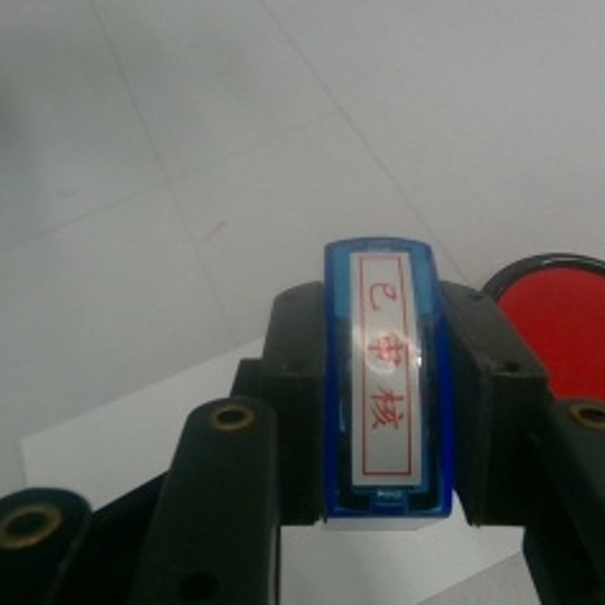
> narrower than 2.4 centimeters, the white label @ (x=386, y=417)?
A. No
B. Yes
B
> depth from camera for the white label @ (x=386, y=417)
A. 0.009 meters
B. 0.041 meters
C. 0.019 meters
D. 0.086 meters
D
